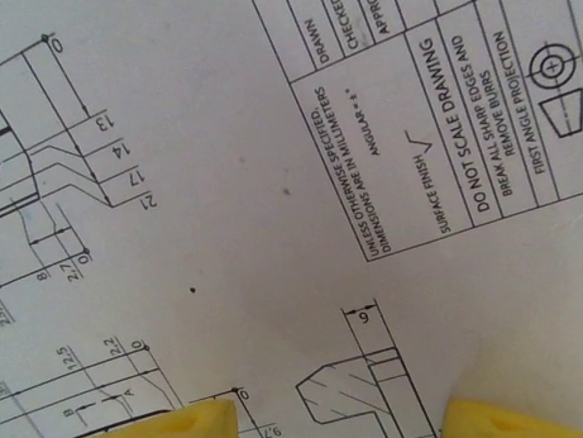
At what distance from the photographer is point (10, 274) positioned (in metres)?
0.097

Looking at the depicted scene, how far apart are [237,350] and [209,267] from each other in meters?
0.017

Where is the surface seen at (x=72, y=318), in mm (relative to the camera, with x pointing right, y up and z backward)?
(-41, -19, -98)

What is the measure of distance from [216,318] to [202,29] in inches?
1.90

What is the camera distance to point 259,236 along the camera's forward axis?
3.26 inches

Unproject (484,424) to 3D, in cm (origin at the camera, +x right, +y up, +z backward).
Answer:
(3.0, -3.2, -7.4)

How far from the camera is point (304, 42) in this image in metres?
0.070

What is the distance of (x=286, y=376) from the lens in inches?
3.59

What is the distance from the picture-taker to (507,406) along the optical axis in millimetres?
83

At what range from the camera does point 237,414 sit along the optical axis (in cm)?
9.7

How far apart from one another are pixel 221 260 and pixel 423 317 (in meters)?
0.036

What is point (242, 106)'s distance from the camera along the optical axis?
0.076 meters

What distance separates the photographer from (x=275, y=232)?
0.082 metres

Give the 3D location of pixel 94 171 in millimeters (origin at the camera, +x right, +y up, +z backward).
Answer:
(-33, 8, -86)

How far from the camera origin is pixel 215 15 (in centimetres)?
7.2

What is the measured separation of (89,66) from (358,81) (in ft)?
0.137

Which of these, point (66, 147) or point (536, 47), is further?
point (66, 147)

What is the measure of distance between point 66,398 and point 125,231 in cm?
4.3

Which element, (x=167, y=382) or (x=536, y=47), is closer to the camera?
(x=536, y=47)

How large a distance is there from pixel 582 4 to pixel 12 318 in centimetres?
11.0

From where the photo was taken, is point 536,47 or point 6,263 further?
point 6,263
